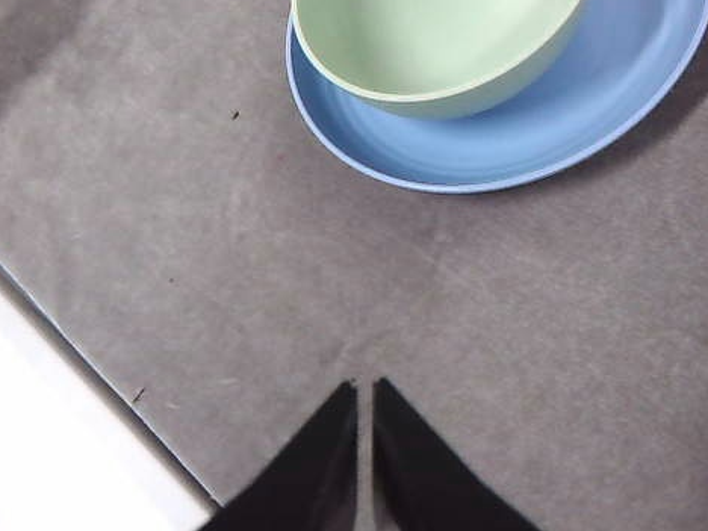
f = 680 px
Is the spot at (x=176, y=324) further away from the camera than the spot at (x=630, y=333)? (yes/no) Answer: yes
Is the spot at (x=702, y=244) further away from the camera than the spot at (x=164, y=347)? (yes/no) Answer: no
Is the spot at (x=484, y=197) further away from the camera than the spot at (x=689, y=416)? (yes/no) Answer: yes
Based on this photo, what's the distance between the spot at (x=176, y=324) and the spot at (x=689, y=416)? Tell me briefly. Answer: Around 9.3 inches.
Depth of the spot at (x=285, y=65) from the viewer? Tell me briefly. Answer: Looks like 14.9 inches.
